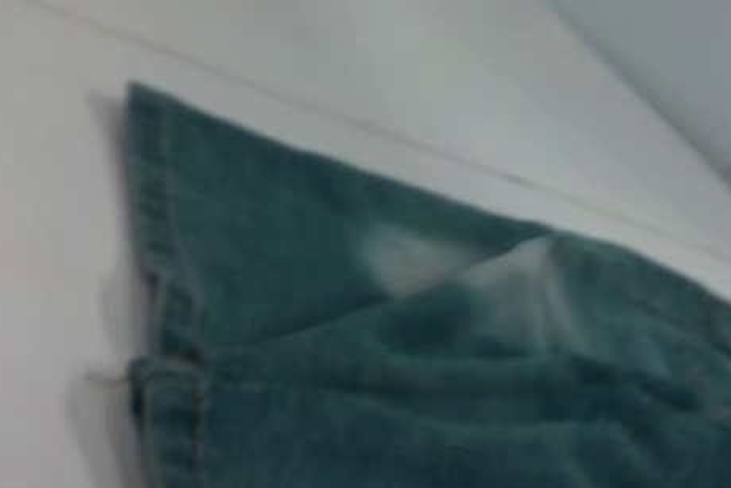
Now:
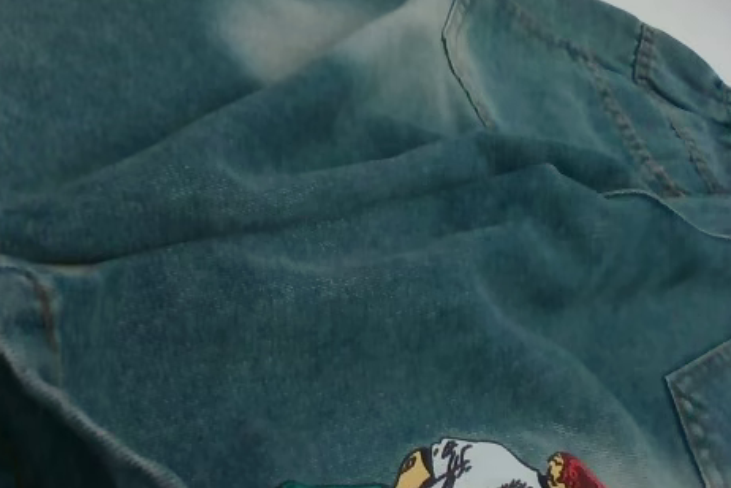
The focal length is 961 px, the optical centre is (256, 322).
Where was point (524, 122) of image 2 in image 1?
[608, 357]
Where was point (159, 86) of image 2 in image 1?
[318, 290]
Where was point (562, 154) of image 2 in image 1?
[645, 378]
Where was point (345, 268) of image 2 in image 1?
[465, 434]
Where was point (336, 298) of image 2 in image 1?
[458, 455]
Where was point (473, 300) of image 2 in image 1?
[569, 476]
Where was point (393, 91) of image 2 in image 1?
[500, 316]
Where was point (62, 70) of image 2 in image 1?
[251, 269]
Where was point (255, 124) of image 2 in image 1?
[394, 322]
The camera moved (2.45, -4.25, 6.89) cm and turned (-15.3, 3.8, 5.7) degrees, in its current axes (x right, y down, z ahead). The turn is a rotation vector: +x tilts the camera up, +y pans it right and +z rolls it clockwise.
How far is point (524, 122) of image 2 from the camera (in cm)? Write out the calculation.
Match in image 1: (608, 357)
Lens distortion: small
With the camera's turn undone = (608, 357) rotated by (15.3, -3.8, -5.7) degrees = (536, 66)
Disparity in y = 66 - 122 = -56 px
Pixels from centre = 66 - 322 = -256 px
Depth = (focal length · move down - pixels from centre · move ahead) / disparity = (961 · (-4.25) - (-256) · 6.89) / (-56) = (-4084.25 - (-1763.84)) / (-56) = -2320.41 / (-56) = 41.4 cm
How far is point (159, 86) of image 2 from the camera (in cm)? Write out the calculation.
Match in image 1: (318, 290)
Lens distortion: small
With the camera's turn undone = (318, 290) rotated by (15.3, -3.8, -5.7) degrees = (238, 22)
Disparity in x = 238 - 159 = 79 px
Pixels from centre = 238 - 256 = -18 px
Depth = (focal length · move right - pixels from centre · move ahead) / disparity = (961 · 2.45 - (-18) · 6.89) / 79 = (2354.45 - (-124.02)) / 79 = 2478.47 / 79 = 31.4 cm
